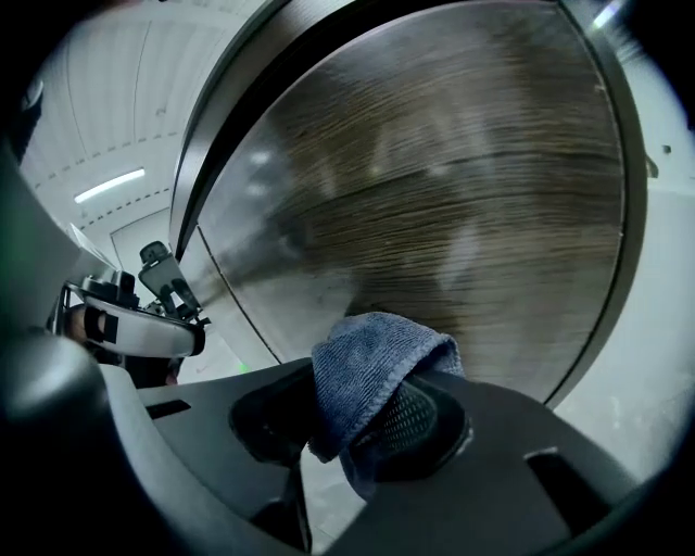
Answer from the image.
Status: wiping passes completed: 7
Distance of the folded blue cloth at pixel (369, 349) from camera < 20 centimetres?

yes

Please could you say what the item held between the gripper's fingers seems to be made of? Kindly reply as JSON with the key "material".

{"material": "fabric"}

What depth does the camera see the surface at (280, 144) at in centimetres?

7.6

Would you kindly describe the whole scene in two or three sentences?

A gripper holds a blue-grey cloth against or near a large, shiny panel with a dark wood-grain pattern. To the left there is another white and black device, and a lit strip light shows on the pale ceiling. The view is round and distorted, with dark corners, as if through a fisheye lens.

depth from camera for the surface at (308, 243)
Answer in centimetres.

10.0

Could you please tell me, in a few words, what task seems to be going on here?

Wiping a surface with a cloth

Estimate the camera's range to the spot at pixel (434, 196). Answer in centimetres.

5.8

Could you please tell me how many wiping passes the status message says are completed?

The status message says 7 wiping passes are completed.

